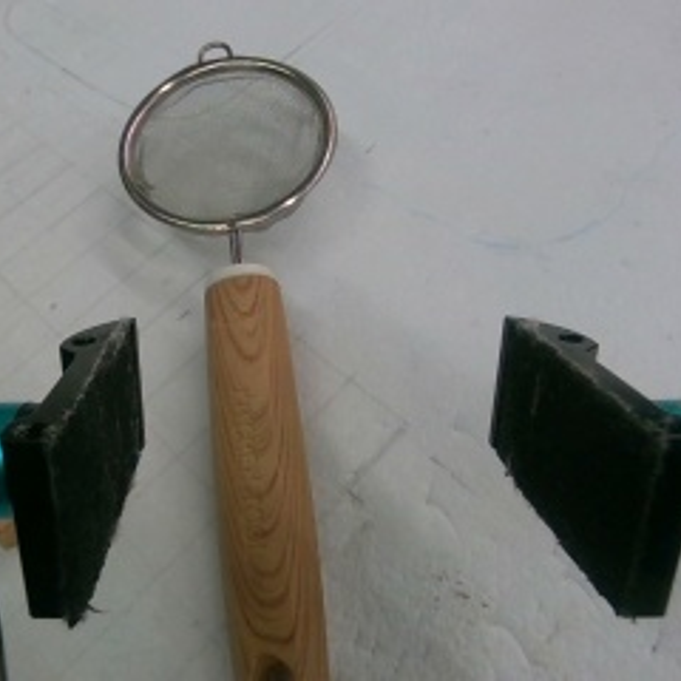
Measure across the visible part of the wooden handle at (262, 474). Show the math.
True size ≈ 2.1 cm
Opposite edges: (217, 479), (308, 470)
Size in the image = √((308 − 217)² + (479 − 470)²) = 91 px
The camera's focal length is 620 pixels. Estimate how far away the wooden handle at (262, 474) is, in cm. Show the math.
Distance from the camera = focal length × true size / size in the image = 620 × 2.1 / 91 = 14.3 cm
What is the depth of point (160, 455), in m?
0.17
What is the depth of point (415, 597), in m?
0.14
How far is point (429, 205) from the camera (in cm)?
19.6
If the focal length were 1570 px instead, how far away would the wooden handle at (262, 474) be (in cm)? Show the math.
Distance from the camera = focal length × true size / size in the image = 1570 × 2.1 / 91 = 36.2 cm
